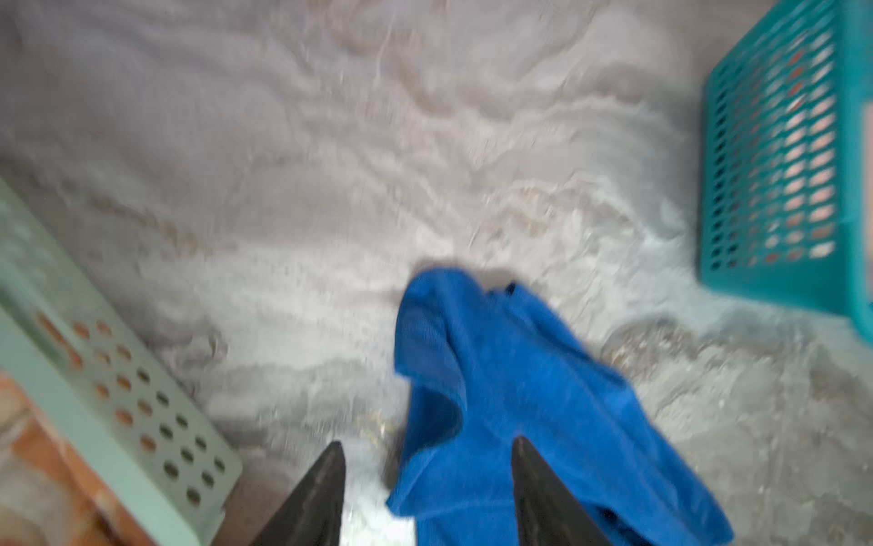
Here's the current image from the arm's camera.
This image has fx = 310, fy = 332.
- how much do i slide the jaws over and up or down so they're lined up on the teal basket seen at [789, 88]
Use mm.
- Right: 253 millimeters, up: 105 millimeters.
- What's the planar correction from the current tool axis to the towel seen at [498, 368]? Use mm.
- Right: 50 millimeters, down: 55 millimeters.
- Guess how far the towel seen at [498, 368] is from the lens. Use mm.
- 207 millimeters.
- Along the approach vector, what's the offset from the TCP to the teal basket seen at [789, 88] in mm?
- 180 millimeters.
